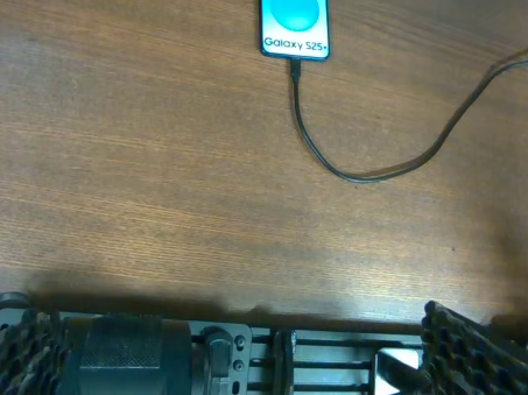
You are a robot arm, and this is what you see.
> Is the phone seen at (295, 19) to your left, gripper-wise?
no
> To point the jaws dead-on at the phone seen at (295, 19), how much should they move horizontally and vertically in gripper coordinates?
0.050 m to the right, 0.064 m up
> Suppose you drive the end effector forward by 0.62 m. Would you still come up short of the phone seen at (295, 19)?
no
